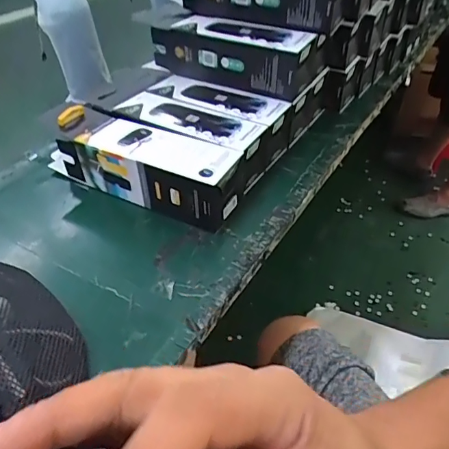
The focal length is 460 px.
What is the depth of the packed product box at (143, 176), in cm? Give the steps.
Edge pixels: (45, 120), (243, 178)
True size ≈ 26.7 cm
Size in pixels = sqrt((243 - 45)^2 + (178 - 120)^2) = 206 px
Distance from the camera = focal length * true size / size in pixels = 460 * 26.7 / 206 = 59.6 cm
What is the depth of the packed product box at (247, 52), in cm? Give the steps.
Edge pixels: (152, 38), (323, 67)
True size ≈ 26.6 cm
Size in pixels = sqrt((323 - 152)^2 + (67 - 38)^2) = 173 px
Distance from the camera = focal length * true size / size in pixels = 460 * 26.6 / 173 = 70.7 cm
